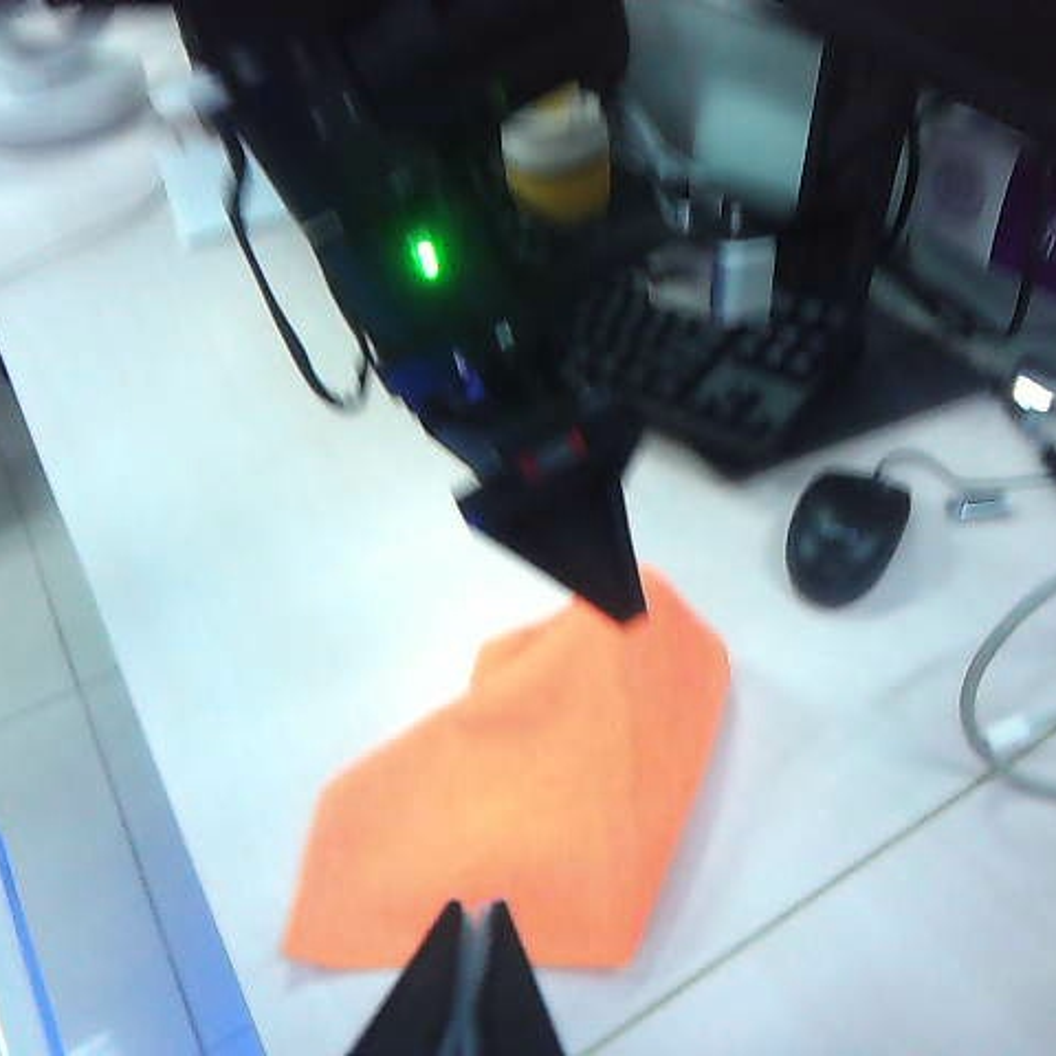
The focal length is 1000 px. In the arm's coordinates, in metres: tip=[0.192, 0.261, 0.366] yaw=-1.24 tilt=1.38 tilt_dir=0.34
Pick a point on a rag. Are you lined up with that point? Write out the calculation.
Rag: pixel (535, 795)
Spot straight below the gripper: below the picture
Offset right in the picture ≈ -0.029 m
Offset up in the picture ≈ 0.228 m
Picture right, in the arm's axes = (cos(yaw), sin(yaw)) = (cos(-1.24), sin(-1.24)) = (0.325, -0.946)
Picture up, in the arm's axes = (-sin(yaw), cos(yaw)) = (0.946, 0.325)
Move = offset right × picture right + offset up × picture up = -0.029 × (0.325, -0.946) + 0.228 × (0.946, 0.325) = (0.206, 0.102) m
Target = tip + move = (0.192, 0.261) + (0.206, 0.102) = (0.398, 0.363) m
Distance to move = √(0.206² + 0.102²) = 0.230 m
Lined up (within 0.02 m)? 0.230 ≥ 0.02, so no
